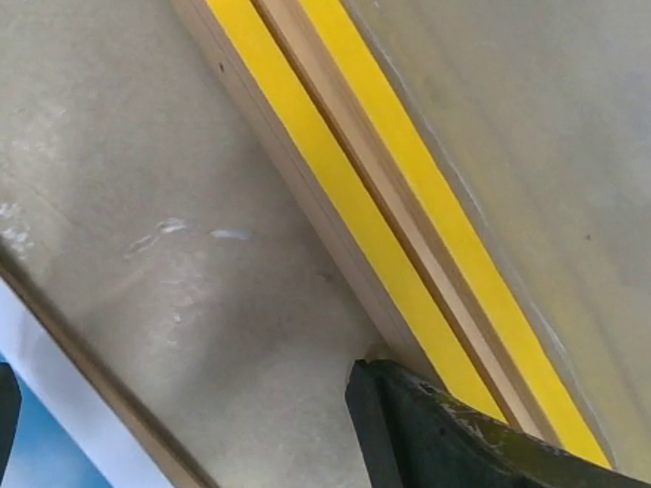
The distance from the camera to the surface at (28, 219) is 14.2 cm.
The vector from the surface at (562, 459) to the surface at (493, 93) has a length of 7.5 cm.
The estimated distance from the surface at (296, 468) to the surface at (388, 218) is 6.9 cm.
Compared with the surface at (562, 459), the surface at (388, 218) is farther from the lens by 4.5 cm.
Out of the surface at (296, 468) and the surface at (493, 93), the one further from the camera is the surface at (296, 468).
The estimated depth of the surface at (595, 182) from the camera is 14.2 cm.
